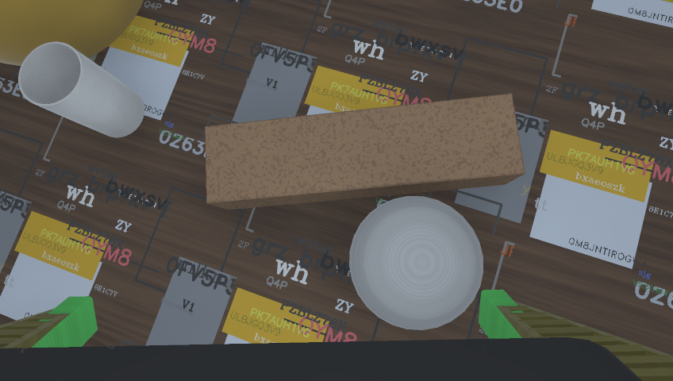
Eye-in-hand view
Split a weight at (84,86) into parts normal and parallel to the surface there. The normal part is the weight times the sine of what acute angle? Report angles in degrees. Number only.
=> 0
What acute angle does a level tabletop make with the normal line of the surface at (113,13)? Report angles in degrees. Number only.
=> 15
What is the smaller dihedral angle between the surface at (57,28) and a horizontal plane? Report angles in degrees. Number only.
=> 82
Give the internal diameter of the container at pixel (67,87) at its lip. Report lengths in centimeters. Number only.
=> 3.5
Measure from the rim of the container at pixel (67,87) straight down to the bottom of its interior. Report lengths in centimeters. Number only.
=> 5.5
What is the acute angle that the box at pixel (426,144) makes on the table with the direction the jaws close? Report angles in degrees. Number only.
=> 4
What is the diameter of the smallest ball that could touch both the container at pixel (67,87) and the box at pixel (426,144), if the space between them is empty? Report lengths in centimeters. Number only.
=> 6.1
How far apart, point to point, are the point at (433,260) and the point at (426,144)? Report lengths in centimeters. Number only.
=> 6.9
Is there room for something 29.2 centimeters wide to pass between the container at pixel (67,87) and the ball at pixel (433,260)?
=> No.
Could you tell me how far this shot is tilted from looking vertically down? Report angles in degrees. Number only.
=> 11
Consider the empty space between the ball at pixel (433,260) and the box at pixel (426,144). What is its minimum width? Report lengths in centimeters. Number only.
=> 0.7
